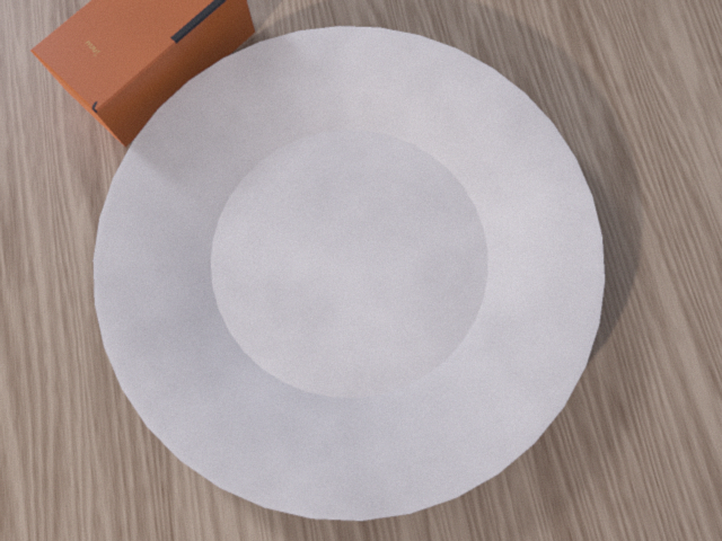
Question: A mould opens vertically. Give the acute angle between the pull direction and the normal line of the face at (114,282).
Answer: 14 degrees

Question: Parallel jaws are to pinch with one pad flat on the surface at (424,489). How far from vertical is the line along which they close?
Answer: 14 degrees

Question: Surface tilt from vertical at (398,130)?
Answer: 69 degrees

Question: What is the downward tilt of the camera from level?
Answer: 76 degrees

